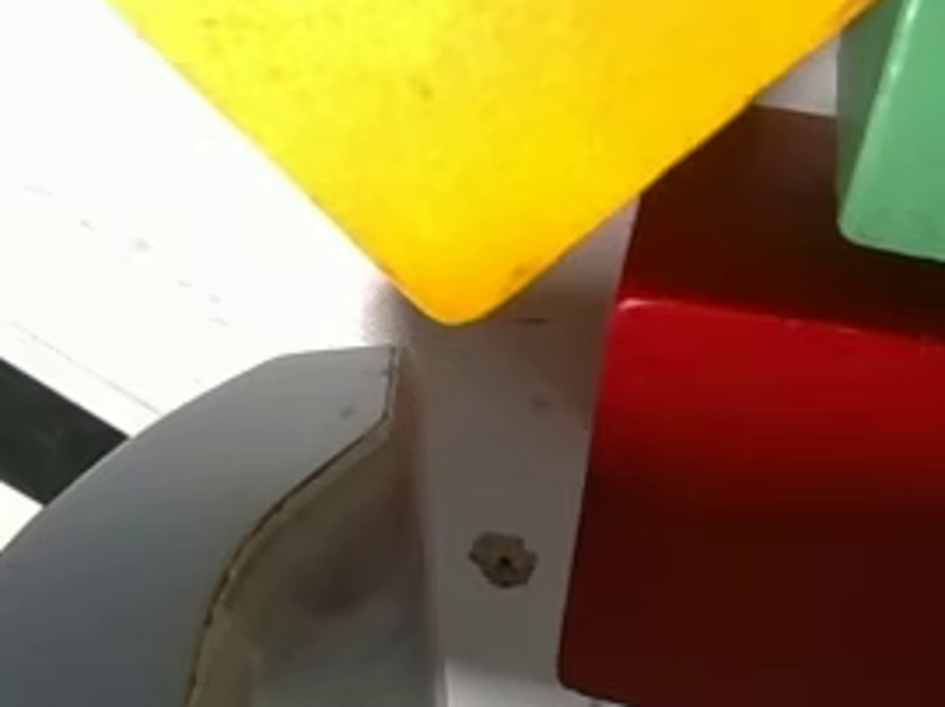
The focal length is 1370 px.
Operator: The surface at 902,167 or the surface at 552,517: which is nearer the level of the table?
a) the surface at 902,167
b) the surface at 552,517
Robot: b
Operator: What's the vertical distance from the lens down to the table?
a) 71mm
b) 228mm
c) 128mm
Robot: c
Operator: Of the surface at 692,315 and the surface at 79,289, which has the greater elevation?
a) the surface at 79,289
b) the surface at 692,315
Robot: b
